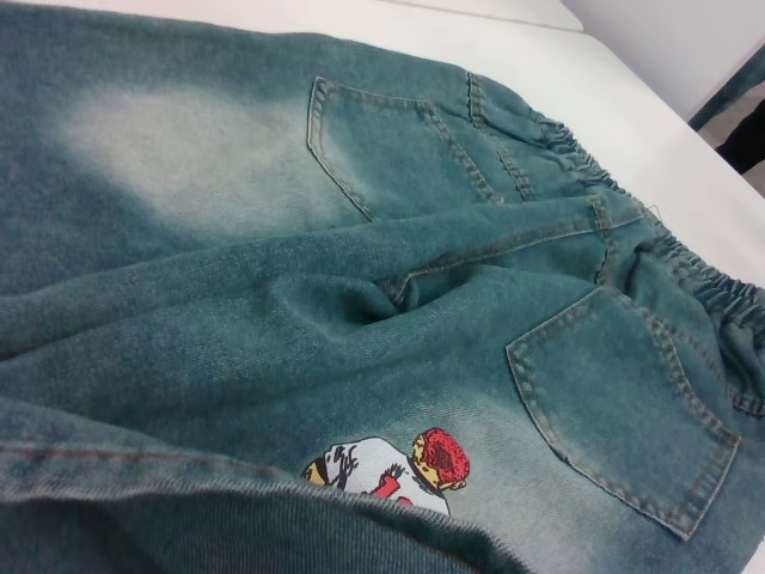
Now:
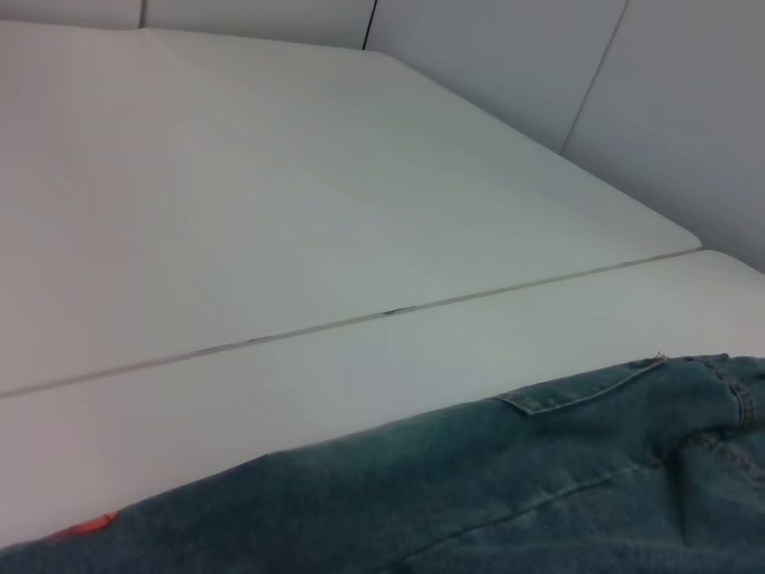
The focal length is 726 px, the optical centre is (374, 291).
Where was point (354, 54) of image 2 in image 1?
out of view
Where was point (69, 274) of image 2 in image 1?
out of view
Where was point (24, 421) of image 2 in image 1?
out of view
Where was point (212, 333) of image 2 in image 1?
out of view
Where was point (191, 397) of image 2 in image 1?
out of view
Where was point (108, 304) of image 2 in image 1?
out of view
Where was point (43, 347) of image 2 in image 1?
out of view
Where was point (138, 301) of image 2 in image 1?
out of view
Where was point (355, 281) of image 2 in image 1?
out of view
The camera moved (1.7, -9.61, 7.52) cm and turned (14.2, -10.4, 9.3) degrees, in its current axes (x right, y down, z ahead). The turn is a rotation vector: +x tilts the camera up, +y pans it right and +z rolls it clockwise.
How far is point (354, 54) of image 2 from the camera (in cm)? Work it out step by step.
Same point in image 1: out of view, so can't triangulate
Depth ≈ 112.0 cm
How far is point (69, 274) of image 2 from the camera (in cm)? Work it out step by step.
Same point in image 1: out of view, so can't triangulate
Depth ≈ 43.1 cm
